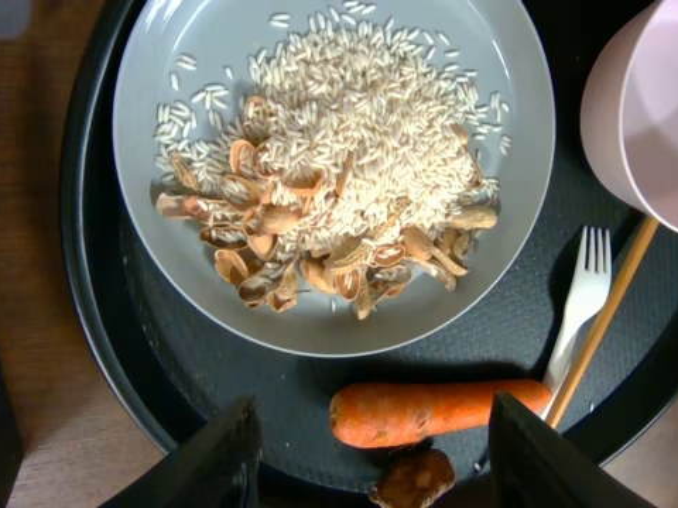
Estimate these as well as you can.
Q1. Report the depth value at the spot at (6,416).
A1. 8.4 in

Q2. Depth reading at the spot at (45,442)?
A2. 9.1 in

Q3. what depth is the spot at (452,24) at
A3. 7.7 in

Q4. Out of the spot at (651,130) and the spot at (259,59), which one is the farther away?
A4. the spot at (651,130)

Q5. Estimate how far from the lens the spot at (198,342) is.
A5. 8.9 in

